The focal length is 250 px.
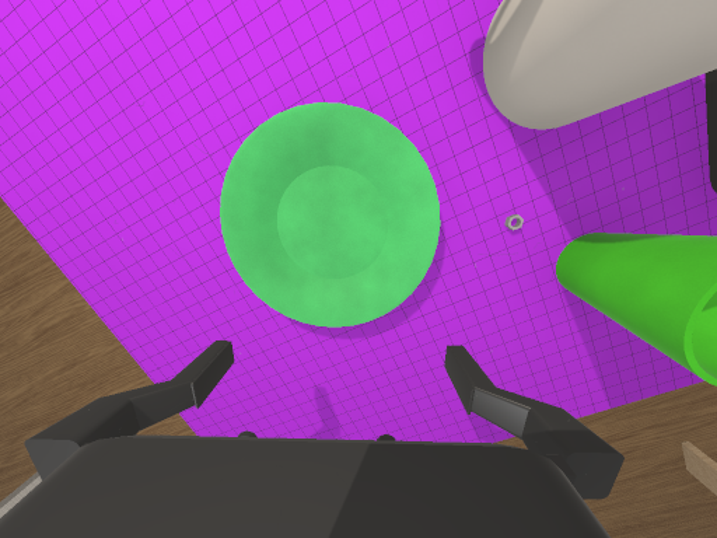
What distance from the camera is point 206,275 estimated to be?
204 mm

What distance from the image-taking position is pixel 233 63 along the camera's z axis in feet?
0.53

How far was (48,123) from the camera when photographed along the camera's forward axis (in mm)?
177

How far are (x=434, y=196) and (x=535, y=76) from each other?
0.07m

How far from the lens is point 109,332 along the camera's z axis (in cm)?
127.3

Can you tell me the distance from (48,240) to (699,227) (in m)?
0.50

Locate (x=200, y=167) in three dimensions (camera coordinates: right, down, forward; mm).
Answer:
(-115, -74, 180)

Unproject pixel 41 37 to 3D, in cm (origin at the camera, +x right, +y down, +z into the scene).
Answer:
(-20.9, -15.3, 16.2)

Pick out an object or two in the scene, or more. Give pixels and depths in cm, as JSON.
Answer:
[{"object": "nut", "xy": [518, 222], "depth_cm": 17.6}, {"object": "cup", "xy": [651, 290], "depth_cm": 11.6}, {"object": "plate", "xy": [329, 215], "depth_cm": 18.1}]

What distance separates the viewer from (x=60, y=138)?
0.589 ft

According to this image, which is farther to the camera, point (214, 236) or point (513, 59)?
point (214, 236)

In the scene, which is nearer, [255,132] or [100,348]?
[255,132]

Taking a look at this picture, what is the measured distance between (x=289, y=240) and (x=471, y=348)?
17.5 cm

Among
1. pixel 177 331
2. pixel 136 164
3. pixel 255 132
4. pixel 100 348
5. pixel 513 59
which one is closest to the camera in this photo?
pixel 513 59

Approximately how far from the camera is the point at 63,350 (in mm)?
1322

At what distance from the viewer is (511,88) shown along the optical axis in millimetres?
138

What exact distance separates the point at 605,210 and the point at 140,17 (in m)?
0.34

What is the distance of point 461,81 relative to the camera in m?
0.16
